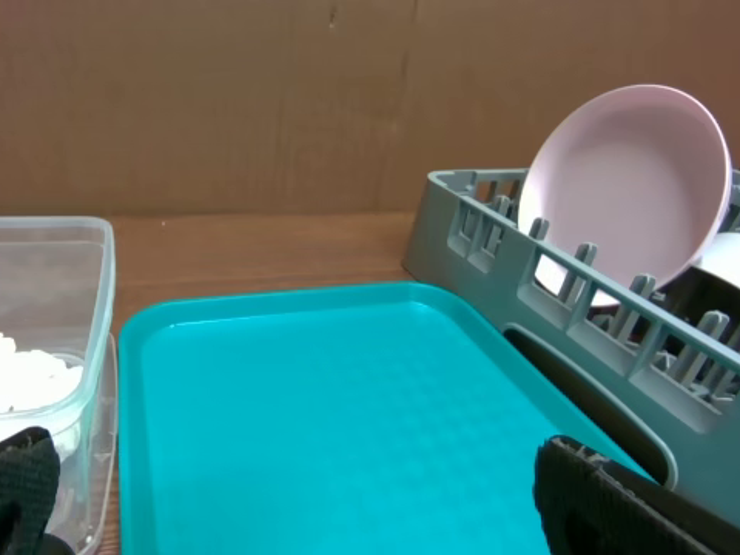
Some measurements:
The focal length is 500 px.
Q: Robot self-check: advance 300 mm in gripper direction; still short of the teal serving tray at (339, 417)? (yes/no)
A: no
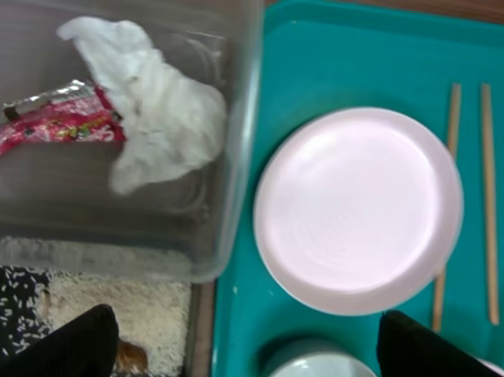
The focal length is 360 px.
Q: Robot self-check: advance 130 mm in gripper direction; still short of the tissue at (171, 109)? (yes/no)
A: yes
